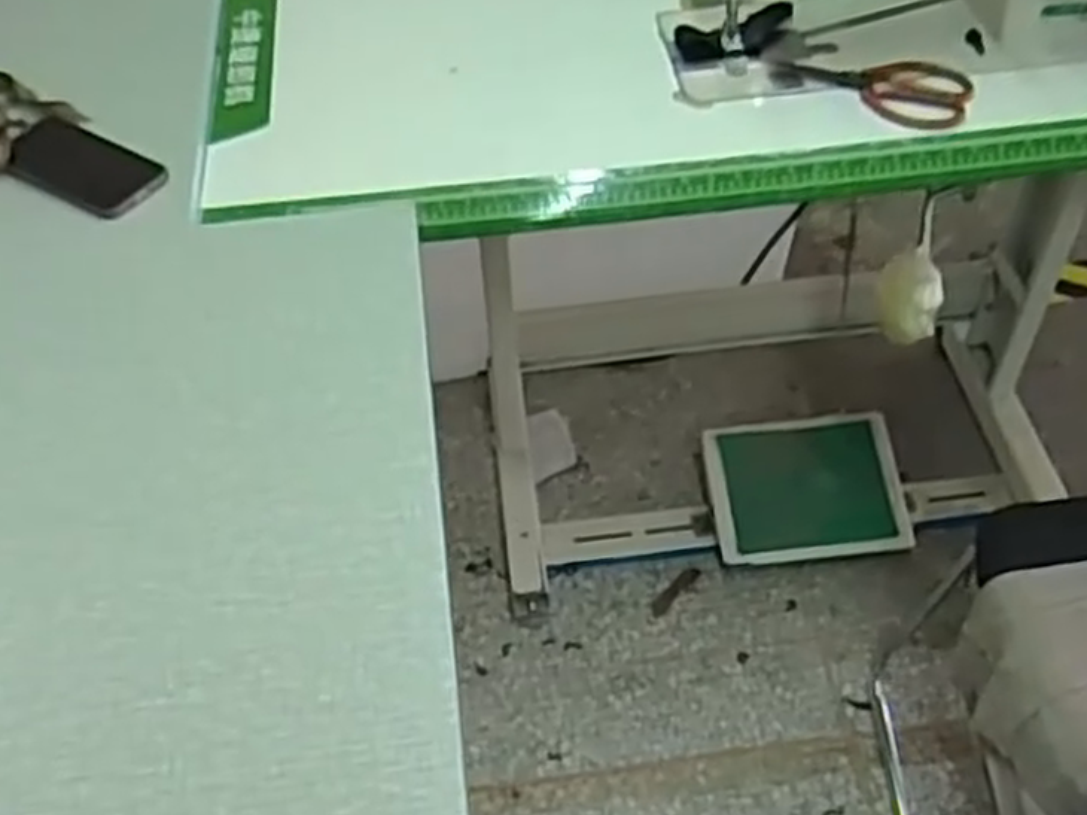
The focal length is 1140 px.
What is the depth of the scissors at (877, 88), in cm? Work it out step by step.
Edge pixels: (770, 72), (971, 101)
True span across the line of sight ~ 19.9 cm
Span in the image = sqrt((971 - 770)**2 + (101 - 72)**2) = 203 px
Depth = focal length * true span / span in the image = 1140 * 19.9 / 203 = 111.8 cm
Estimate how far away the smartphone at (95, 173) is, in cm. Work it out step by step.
Edge pixels: (17, 137), (146, 198)
True span across the line of sight ~ 13.2 cm
Span in the image = sqrt((146 - 17)**2 + (198 - 137)**2) = 143 px
Depth = focal length * true span / span in the image = 1140 * 13.2 / 143 = 105.2 cm
